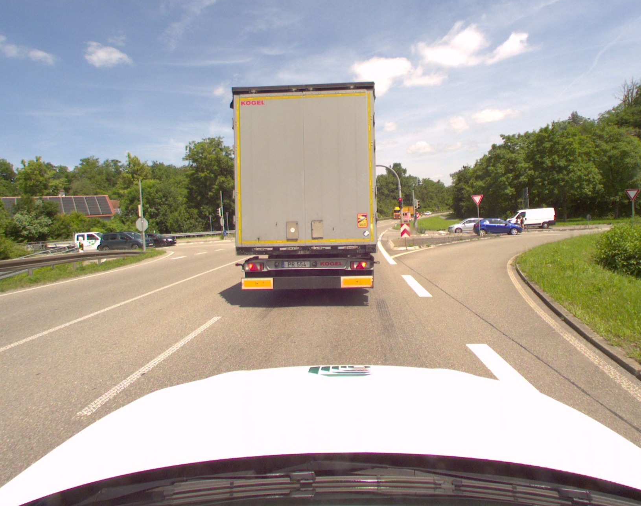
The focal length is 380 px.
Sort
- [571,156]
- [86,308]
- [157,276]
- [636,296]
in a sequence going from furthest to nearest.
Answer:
[571,156] → [157,276] → [86,308] → [636,296]

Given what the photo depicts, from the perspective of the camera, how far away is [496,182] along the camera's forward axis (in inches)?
1939

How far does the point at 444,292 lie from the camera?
7.94 meters

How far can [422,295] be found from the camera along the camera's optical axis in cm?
777

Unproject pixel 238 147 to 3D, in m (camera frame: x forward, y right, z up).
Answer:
(6.82, -1.47, 1.90)

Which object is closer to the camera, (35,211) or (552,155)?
(552,155)

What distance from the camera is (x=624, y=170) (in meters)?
45.1

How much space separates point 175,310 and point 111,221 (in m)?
61.4

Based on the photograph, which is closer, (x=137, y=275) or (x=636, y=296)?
(x=636, y=296)

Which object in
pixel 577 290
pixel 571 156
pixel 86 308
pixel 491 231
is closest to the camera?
pixel 577 290

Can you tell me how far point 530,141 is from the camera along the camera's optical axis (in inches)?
2072

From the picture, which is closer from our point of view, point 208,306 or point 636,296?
point 636,296

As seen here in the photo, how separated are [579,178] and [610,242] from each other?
4067 centimetres

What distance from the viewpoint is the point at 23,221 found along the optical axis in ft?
160

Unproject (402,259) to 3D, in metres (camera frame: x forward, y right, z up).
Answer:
(15.20, 3.29, -0.22)

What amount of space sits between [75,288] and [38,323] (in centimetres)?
437

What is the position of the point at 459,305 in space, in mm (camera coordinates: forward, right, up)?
(6806, 2487, -895)

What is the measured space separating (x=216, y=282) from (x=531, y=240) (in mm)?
20367

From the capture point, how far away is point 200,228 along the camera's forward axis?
183ft

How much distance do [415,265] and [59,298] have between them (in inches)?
393

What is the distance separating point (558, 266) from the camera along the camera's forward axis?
947cm

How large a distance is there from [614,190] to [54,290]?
56.6 m

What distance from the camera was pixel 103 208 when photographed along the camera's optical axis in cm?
6620
